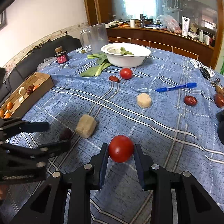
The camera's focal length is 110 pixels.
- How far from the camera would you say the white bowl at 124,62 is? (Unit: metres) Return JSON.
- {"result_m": 0.269}
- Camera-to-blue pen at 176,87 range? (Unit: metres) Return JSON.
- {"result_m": 0.211}
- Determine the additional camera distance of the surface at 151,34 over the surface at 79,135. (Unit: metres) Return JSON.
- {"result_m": 0.459}
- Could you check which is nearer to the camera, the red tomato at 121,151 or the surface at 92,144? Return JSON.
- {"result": "red tomato at 121,151"}
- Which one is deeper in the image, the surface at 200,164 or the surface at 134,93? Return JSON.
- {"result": "surface at 134,93"}
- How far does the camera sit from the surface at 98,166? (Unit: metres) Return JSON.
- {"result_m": 0.079}
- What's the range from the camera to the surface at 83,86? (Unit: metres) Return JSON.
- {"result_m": 0.262}
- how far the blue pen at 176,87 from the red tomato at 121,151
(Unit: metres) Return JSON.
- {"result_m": 0.205}
